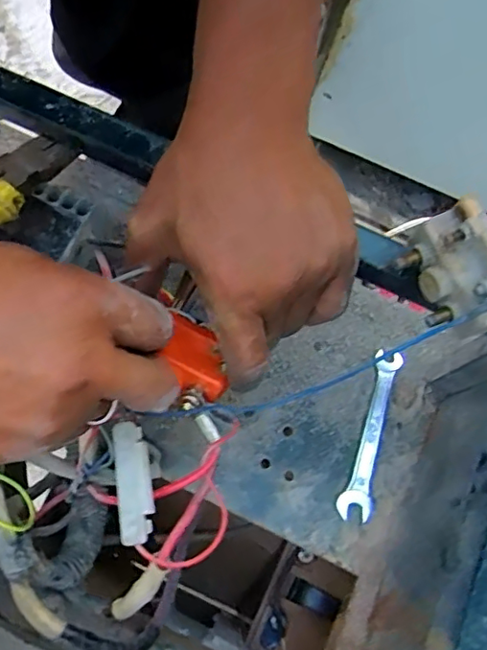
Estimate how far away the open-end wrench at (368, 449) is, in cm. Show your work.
Edge pixels: (386, 351), (352, 520)
Actual size across the line of sight ~ 11.9 cm
Size in the image = sqrt((386 - 352)**2 + (520 - 351)**2) = 172 px
Focal length ~ 560 px
Distance = focal length * actual size / size in the image = 560 * 11.9 / 172 = 38.7 cm
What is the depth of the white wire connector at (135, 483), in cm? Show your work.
Edge pixels: (127, 421), (139, 545)
Actual size across the line of sight ~ 5.8 cm
Size in the image = sqrt((139 - 127)**2 + (545 - 421)**2) = 125 px
Distance = focal length * actual size / size in the image = 560 * 5.8 / 125 = 26.0 cm
